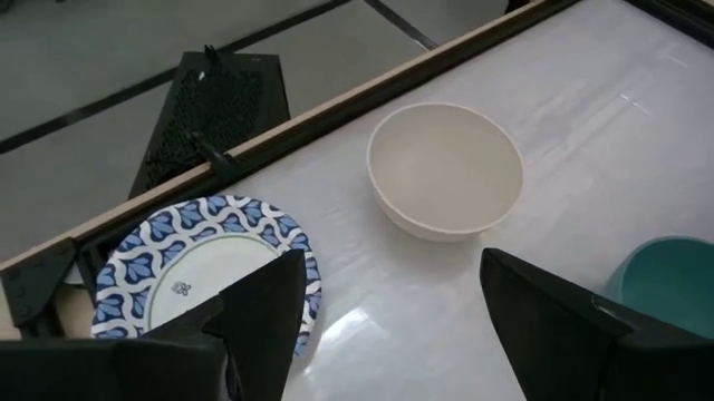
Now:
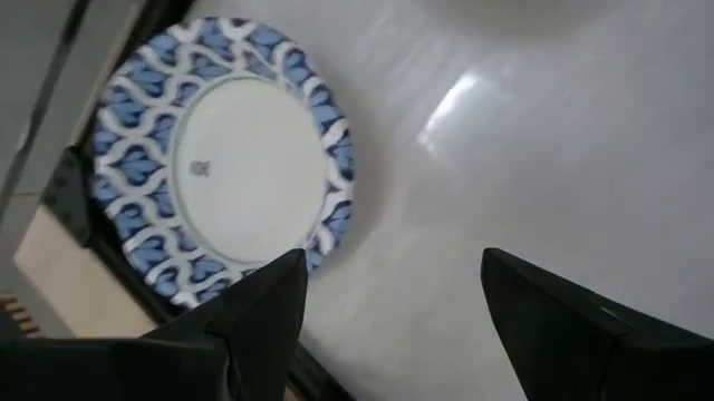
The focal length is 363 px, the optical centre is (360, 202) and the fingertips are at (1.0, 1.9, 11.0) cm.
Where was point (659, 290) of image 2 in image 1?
out of view
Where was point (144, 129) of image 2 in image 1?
[161, 245]
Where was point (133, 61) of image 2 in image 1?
[191, 203]
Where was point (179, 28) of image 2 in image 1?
[234, 197]
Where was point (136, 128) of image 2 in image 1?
[157, 243]
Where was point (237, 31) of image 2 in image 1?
[271, 212]
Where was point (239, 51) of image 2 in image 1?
[264, 223]
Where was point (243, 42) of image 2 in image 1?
[272, 219]
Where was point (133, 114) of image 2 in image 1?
[162, 233]
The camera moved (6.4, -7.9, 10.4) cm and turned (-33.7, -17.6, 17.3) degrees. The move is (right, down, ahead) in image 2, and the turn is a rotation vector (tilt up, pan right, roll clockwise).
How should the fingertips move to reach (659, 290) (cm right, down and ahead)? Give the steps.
In image 1: out of view, so can't triangulate
Depth ≈ 17.4 cm
Right of the camera ≈ 14.6 cm
Down from the camera ≈ 4.3 cm
From the fingertips = (right, down, depth) − fingertips = (14.6, 4.3, 17.4) − (1.0, 1.9, 11.0) = (13.6, 2.4, 6.4) cm
If I closed now, would that point be between the fingertips? no
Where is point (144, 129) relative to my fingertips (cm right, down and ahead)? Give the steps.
In image 1: (161, 245)
Lens distortion: small
Corrected for the turn = (161, 245) rotated by (33.7, 17.6, -17.3) degrees = (270, 69)
Disparity in x = 270 − 144 = 126 px
Pixels from centre = 270 − 360 = -90 px
Depth = (focal length × move right − pixels from centre × move ahead) ÷ disparity = (363 × 6.4 − (-90) × 10.4) ÷ 126 = (2323.2 − (-936)) ÷ 126 = 3259.2 ÷ 126 = 25.9 cm
Right of the camera ≈ -15.6 cm
Down from the camera ≈ -5.3 cm
From the fingertips = (right, down, depth) − fingertips = (-15.6, -5.3, 25.9) − (1.0, 1.9, 11.0) = (-16.6, -7.2, 14.9) cm
If I closed now, would that point be between the fingertips? no
